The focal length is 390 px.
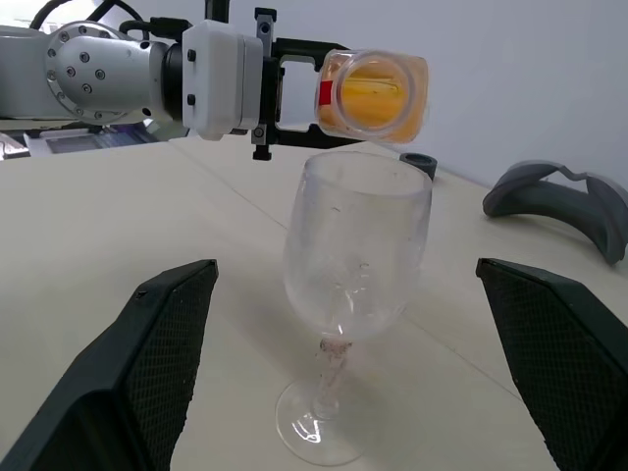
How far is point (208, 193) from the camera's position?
53.9cm

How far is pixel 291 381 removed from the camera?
28.4cm

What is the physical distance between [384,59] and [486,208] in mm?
449

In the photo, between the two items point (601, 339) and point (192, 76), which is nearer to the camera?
point (601, 339)

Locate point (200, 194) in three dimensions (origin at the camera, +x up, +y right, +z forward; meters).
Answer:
(0.054, -0.149, 0.535)

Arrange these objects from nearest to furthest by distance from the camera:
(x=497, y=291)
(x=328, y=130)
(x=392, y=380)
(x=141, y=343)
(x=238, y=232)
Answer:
(x=141, y=343) → (x=497, y=291) → (x=328, y=130) → (x=392, y=380) → (x=238, y=232)

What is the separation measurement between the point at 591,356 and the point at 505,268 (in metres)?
0.03

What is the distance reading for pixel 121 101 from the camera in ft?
0.76

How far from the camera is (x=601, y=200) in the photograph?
0.50 m

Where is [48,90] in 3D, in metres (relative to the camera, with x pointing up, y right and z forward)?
(0.086, -0.155, 0.228)

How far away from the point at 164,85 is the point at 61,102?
0.211 ft

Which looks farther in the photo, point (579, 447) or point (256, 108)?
point (256, 108)

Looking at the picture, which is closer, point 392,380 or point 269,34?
point 269,34

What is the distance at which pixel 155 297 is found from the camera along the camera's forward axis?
0.241ft

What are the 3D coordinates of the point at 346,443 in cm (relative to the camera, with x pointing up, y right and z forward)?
(-13.6, 2.5, 25.0)

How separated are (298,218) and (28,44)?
19.0cm

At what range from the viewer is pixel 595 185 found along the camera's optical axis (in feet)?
1.65

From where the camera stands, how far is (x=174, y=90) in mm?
226

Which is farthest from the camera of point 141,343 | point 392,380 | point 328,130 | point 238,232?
point 238,232

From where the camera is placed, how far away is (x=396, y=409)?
0.908 feet

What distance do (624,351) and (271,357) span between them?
10.42 inches

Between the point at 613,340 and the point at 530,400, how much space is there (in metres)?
0.02

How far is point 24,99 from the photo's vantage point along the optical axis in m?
0.23
